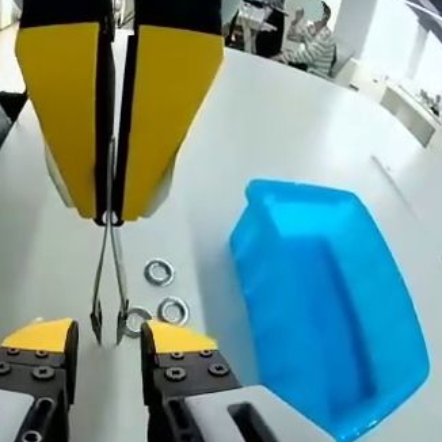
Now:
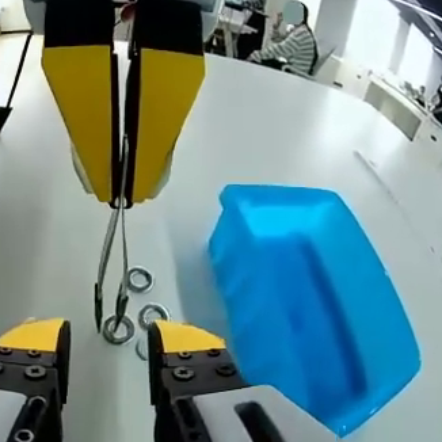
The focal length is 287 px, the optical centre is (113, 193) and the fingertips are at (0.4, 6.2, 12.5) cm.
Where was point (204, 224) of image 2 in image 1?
[227, 218]
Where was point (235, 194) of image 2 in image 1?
[260, 189]
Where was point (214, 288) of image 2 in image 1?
[236, 285]
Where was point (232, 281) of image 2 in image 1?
[253, 279]
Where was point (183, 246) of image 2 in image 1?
[206, 238]
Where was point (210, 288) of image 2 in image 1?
[231, 285]
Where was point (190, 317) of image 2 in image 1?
[210, 315]
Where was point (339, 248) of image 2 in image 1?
[357, 252]
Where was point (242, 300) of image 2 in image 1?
[262, 300]
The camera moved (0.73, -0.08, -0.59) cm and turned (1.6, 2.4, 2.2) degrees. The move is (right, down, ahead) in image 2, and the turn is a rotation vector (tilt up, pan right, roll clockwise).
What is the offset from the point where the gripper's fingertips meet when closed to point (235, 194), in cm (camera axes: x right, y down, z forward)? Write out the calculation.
Match in image 1: (260, 189)
Lens distortion: too large to triangulate
Depth by eye ≈ 17.7 cm
Right of the camera ≈ 8.0 cm
Down from the camera ≈ 0.1 cm
Offset = (right, down, depth) − fingertips = (8.0, 0.1, 17.7) − (0.4, 6.2, 12.5) = (7.6, -6.1, 5.2) cm
Between the fingers? no
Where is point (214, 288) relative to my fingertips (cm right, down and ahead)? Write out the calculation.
Match in image 1: (236, 285)
Lens distortion: too large to triangulate
Depth by eye ≈ 18.0 cm
Right of the camera ≈ 7.0 cm
Down from the camera ≈ 6.5 cm
Offset = (right, down, depth) − fingertips = (7.0, 6.5, 18.0) − (0.4, 6.2, 12.5) = (6.6, 0.3, 5.5) cm
Between the fingers? no
